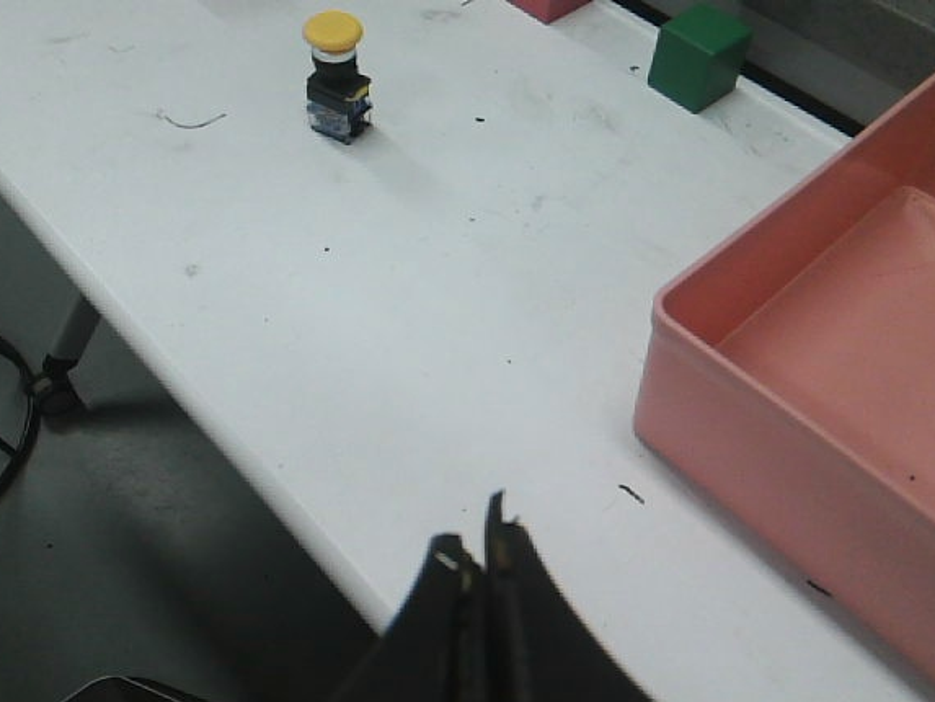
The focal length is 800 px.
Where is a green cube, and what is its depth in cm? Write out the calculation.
Location: (702, 48)
Edges: (659, 43), (738, 72)
Apparent span = √((738 − 659)² + (72 − 43)²) = 84 px
Real span ≈ 6.3 cm
Distance from the camera = focal length × real span / apparent span = 800 × 6.3 / 84 = 60.0 cm
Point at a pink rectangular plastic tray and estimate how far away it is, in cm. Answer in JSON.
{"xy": [818, 382], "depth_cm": 45.2}
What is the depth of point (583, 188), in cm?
54.5
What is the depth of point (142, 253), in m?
0.489
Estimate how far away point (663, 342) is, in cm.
35.8
